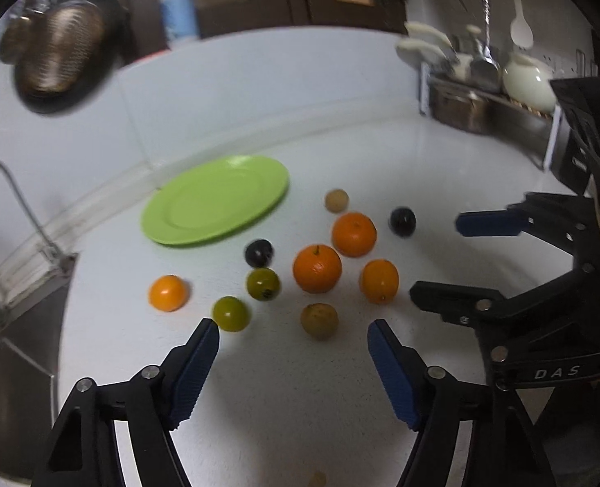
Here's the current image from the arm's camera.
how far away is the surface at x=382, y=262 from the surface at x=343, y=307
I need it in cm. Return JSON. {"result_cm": 4.7}
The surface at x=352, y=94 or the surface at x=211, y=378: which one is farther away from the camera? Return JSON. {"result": "surface at x=352, y=94"}
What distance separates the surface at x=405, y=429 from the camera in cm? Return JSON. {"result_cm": 11.6}
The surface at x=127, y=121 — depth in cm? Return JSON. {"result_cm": 32.1}
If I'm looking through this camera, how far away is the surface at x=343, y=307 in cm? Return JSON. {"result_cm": 19.4}
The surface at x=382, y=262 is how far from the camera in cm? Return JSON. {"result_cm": 18.8}
